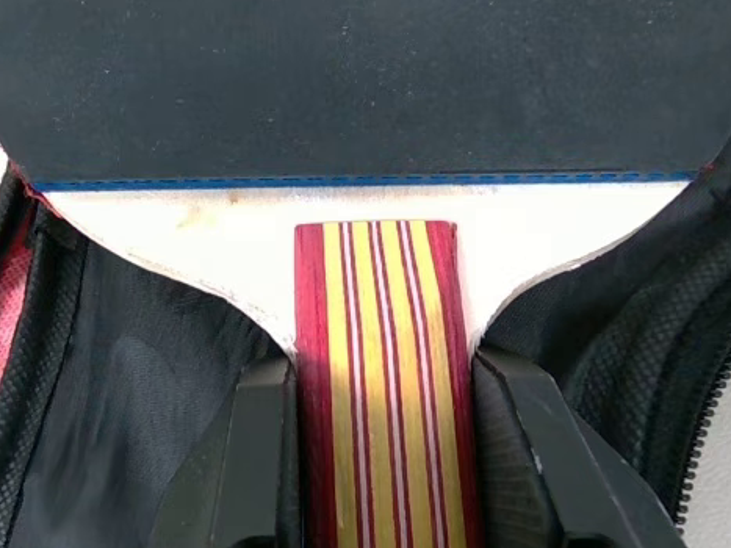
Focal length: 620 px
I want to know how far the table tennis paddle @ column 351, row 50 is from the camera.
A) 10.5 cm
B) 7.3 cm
A) 10.5 cm
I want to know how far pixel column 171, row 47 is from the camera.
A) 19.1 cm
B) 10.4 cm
B) 10.4 cm
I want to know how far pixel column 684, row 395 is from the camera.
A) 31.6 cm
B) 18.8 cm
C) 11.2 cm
C) 11.2 cm
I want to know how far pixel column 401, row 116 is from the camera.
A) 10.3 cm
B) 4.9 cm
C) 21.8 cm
A) 10.3 cm
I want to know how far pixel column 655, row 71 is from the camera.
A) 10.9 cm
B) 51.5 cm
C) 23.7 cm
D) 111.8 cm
A) 10.9 cm
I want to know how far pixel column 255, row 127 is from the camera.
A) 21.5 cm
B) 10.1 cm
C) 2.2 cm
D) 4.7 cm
B) 10.1 cm
